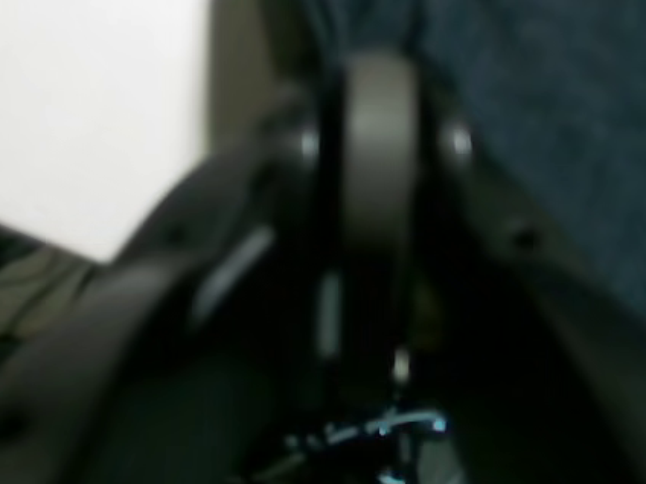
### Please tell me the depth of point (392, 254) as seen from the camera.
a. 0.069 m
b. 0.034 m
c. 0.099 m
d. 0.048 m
c.

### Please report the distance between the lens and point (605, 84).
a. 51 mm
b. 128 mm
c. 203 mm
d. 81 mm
b.

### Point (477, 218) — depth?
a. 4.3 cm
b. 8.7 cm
b.

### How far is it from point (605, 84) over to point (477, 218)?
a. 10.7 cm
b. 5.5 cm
b.

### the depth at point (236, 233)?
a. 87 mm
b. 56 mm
a.

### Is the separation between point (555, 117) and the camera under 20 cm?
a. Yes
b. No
a.

